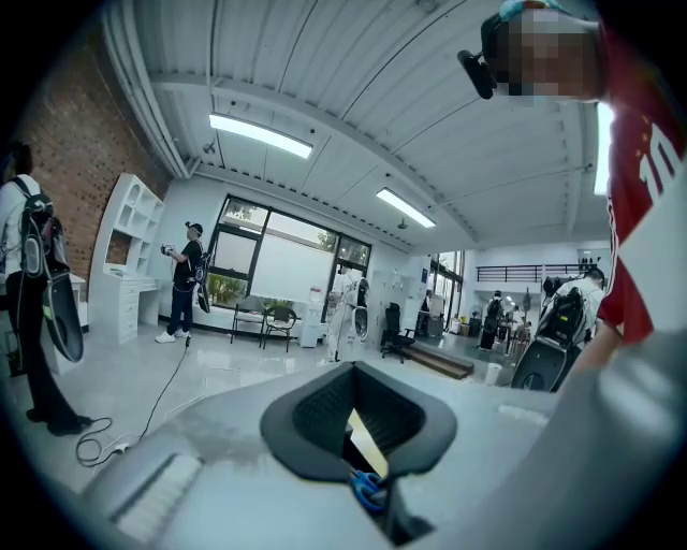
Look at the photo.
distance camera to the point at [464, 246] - 3.1 meters
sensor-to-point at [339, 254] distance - 3.8 meters
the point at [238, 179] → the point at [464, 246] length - 4.8 meters
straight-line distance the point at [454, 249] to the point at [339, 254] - 2.7 meters
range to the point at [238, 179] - 2.4 meters
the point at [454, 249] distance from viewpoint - 3.3 meters
